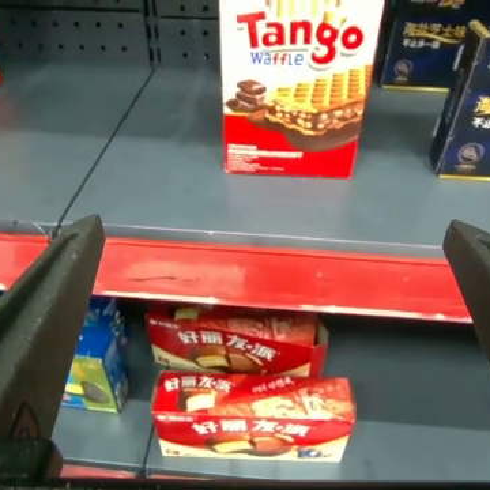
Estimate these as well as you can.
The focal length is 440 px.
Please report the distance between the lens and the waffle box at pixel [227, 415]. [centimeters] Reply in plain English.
Depth: 52.8 cm.

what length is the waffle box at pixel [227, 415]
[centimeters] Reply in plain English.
It's 24.2 cm long.

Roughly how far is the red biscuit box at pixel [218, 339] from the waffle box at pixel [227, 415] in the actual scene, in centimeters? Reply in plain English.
I get 12.2 cm.

